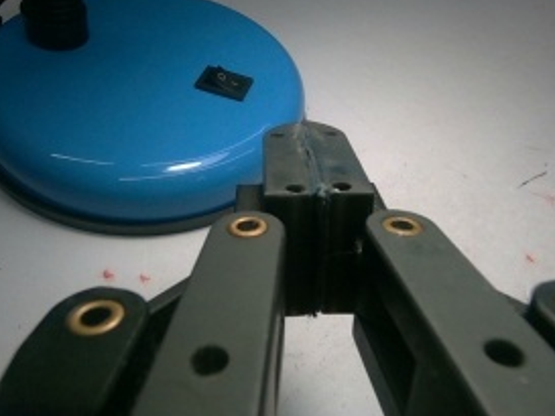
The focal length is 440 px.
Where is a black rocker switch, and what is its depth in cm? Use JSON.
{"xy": [226, 82], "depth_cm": 18.7}
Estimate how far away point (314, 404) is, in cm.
13.5
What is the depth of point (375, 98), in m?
0.241
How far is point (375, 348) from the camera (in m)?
0.077
